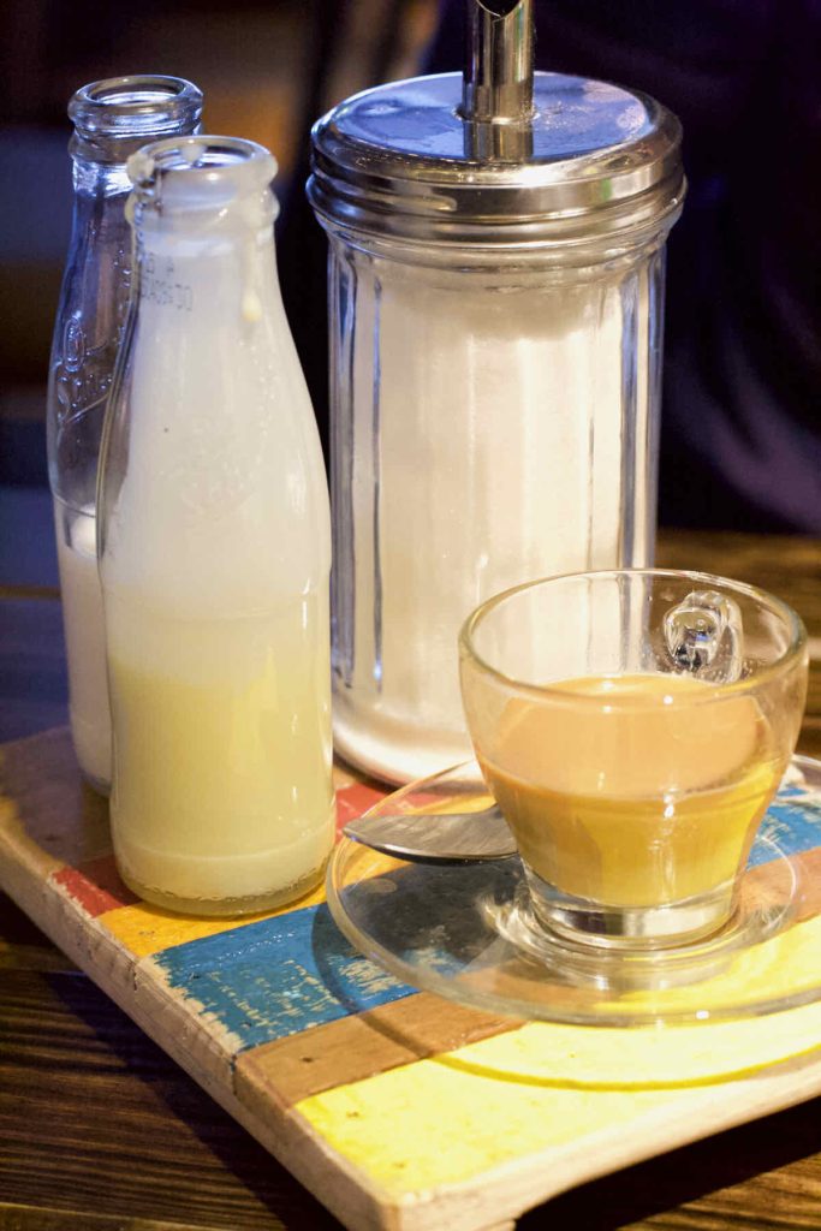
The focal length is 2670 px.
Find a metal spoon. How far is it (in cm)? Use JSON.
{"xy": [436, 836], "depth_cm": 54.6}
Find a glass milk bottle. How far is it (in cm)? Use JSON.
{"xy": [215, 549], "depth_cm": 51.1}
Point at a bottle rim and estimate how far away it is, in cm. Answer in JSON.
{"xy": [201, 173], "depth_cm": 48.6}
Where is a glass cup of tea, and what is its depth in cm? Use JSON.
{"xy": [632, 744], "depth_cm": 49.1}
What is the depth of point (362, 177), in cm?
55.0
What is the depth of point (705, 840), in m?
0.500
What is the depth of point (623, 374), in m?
0.581
